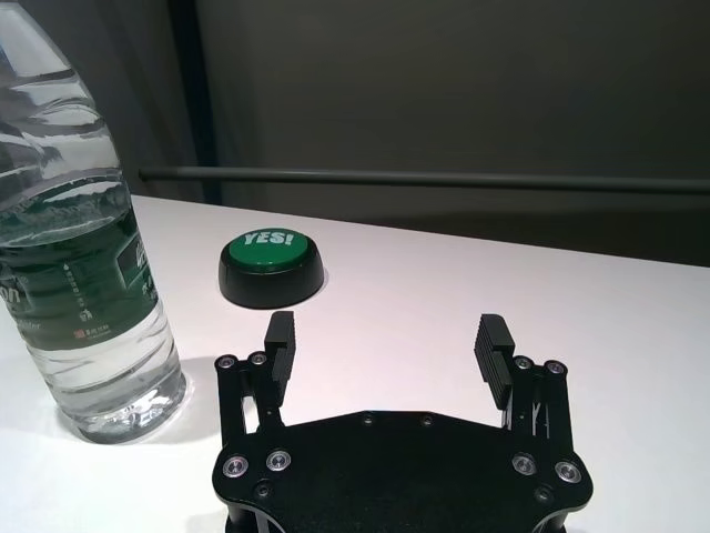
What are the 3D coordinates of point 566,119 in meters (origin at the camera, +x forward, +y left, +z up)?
(0.782, -0.376, 0.274)

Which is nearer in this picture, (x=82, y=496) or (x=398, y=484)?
(x=398, y=484)

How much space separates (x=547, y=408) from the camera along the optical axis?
0.13 m

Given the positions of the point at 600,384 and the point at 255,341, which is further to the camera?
the point at 255,341

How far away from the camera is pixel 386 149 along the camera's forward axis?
870 mm

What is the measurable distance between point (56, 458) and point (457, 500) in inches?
9.09

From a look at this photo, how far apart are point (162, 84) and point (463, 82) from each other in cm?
56.5

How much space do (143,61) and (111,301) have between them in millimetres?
744

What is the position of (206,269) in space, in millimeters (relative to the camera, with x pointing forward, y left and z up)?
(397, 137, 2)

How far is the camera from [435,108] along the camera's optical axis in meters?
0.81

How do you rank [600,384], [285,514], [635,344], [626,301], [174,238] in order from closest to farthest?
[285,514]
[600,384]
[635,344]
[626,301]
[174,238]

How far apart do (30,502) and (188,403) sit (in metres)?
0.08

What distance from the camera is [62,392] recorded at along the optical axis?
21.1 cm

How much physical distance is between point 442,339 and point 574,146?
0.66m

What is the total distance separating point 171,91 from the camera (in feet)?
2.80

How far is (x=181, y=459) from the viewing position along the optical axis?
0.749 feet

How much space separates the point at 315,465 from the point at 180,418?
0.18 m

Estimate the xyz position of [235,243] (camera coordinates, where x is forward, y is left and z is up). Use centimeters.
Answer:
(35.9, 10.0, 2.3)

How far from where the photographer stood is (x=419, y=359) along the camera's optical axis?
0.961 ft

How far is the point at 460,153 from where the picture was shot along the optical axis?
0.85 m

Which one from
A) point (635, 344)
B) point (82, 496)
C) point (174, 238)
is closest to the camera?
point (82, 496)

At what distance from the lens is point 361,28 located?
0.77 m

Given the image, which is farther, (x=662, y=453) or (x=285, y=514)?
(x=662, y=453)
